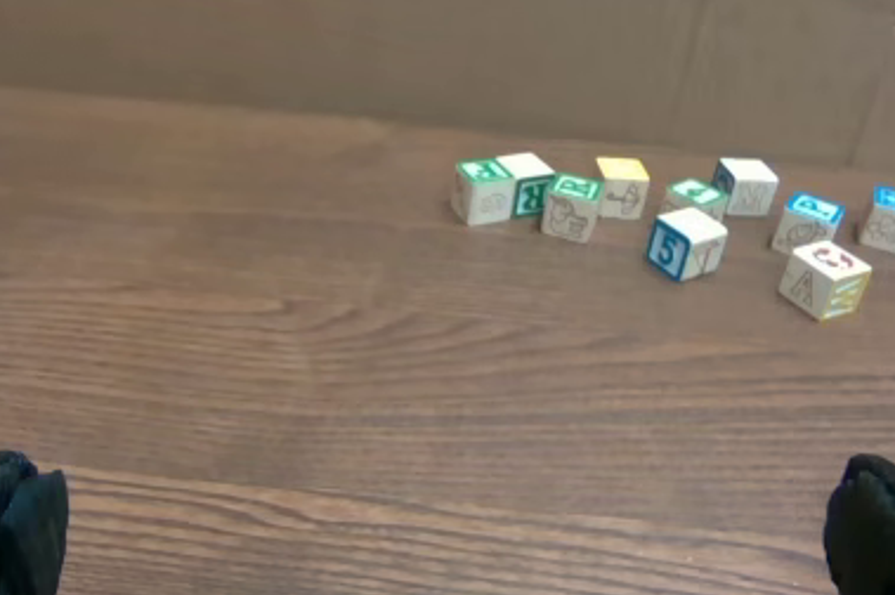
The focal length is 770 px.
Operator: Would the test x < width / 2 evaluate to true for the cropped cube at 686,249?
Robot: no
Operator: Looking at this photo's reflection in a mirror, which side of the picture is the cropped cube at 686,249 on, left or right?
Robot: left
